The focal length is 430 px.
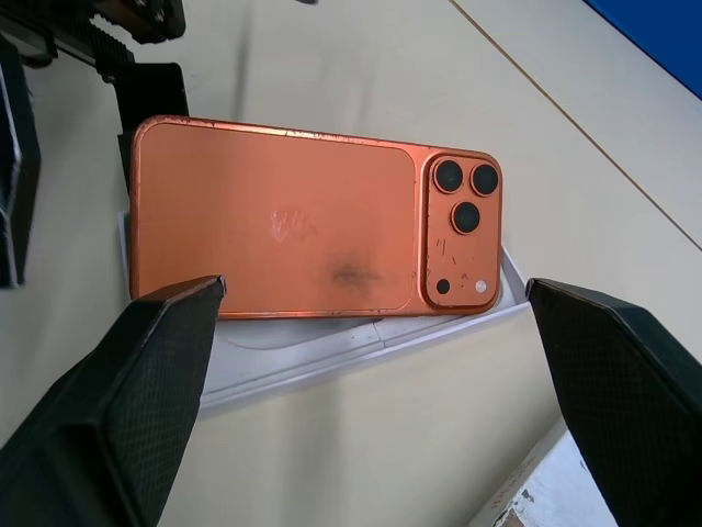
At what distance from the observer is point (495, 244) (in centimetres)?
19.1

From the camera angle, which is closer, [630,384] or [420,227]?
[630,384]

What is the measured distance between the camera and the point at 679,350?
63 millimetres

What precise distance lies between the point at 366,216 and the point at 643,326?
112mm

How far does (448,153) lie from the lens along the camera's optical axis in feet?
0.594

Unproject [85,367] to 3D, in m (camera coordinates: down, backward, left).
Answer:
(0.015, -0.060, 0.037)

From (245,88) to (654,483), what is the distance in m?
0.224

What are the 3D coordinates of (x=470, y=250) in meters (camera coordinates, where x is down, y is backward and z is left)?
(-0.005, -0.186, -0.053)

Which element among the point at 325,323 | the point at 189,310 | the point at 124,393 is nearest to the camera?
the point at 124,393

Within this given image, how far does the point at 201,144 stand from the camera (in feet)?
0.467

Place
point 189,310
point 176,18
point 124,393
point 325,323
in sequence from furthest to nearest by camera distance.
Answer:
point 325,323
point 176,18
point 189,310
point 124,393

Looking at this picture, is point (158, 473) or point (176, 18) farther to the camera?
point (176, 18)

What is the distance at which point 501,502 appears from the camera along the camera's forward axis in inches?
6.40

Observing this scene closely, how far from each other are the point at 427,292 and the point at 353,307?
0.108ft

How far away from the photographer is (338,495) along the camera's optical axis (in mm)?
163

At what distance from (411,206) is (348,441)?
9.8cm

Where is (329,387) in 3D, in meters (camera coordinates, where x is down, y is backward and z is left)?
(0.052, -0.179, 0.007)

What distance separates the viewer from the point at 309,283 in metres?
0.159

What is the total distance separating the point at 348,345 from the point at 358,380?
0.052ft

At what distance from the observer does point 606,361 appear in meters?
0.070

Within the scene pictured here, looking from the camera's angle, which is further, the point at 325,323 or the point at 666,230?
the point at 666,230

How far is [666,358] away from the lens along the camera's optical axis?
0.061 metres

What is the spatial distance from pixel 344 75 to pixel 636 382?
228 mm
